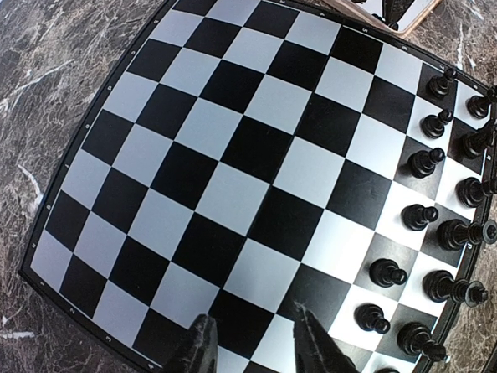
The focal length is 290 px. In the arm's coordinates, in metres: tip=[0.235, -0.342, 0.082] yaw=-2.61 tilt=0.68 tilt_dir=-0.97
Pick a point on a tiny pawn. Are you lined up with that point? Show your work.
Tiny pawn: pixel (433, 125)
Where the gripper would land if it went straight down: (261, 299)
Offset right in the image ≈ 0.109 m
Offset up in the image ≈ 0.093 m
Image right, in the arm's axes = (cos(yaw), sin(yaw)) = (cos(-2.61), sin(-2.61)) = (-0.862, -0.507)
Image up, in the arm's axes = (-sin(yaw), cos(yaw)) = (0.507, -0.862)
Move = offset right * image right + offset up * image up = 0.109 * (-0.862, -0.507) + 0.093 * (0.507, -0.862) = (-0.047, -0.135) m
Target = tip + move = (0.235, -0.342) + (-0.047, -0.135) = (0.188, -0.477) m
Length of the move = sqrt((-0.047)^2 + (-0.135)^2) = 0.143 m
Lined up (within 0.02 m)? 0.143 >= 0.02, so no
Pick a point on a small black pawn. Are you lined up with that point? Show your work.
Small black pawn: pixel (424, 161)
Where the gripper would land if it went straight down: (261, 299)
Offset right in the image ≈ 0.097 m
Offset up in the image ≈ 0.070 m
Image right, in the arm's axes = (cos(yaw), sin(yaw)) = (cos(-2.61), sin(-2.61)) = (-0.862, -0.507)
Image up, in the arm's axes = (-sin(yaw), cos(yaw)) = (0.507, -0.862)
Move = offset right * image right + offset up * image up = 0.097 * (-0.862, -0.507) + 0.070 * (0.507, -0.862) = (-0.048, -0.110) m
Target = tip + move = (0.235, -0.342) + (-0.048, -0.110) = (0.187, -0.452) m
Length of the move = sqrt((-0.048)^2 + (-0.110)^2) = 0.120 m
Lined up (within 0.02 m)? 0.120 >= 0.02, so no
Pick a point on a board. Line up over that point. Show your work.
Board: pixel (233, 184)
Where the gripper would land if it went straight down: (261, 299)
Offset right in the image ≈ -0.015 m
Offset up in the image ≈ 0.063 m
Image right, in the arm's axes = (cos(yaw), sin(yaw)) = (cos(-2.61), sin(-2.61)) = (-0.862, -0.507)
Image up, in the arm's axes = (-sin(yaw), cos(yaw)) = (0.507, -0.862)
Move = offset right * image right + offset up * image up = -0.015 * (-0.862, -0.507) + 0.063 * (0.507, -0.862) = (0.045, -0.047) m
Target = tip + move = (0.235, -0.342) + (0.045, -0.047) = (0.280, -0.389) m
Length of the move = sqrt(0.045^2 + (-0.047)^2) = 0.065 m
Lined up before the move (within 0.02 m)? 0.065 >= 0.02, so no
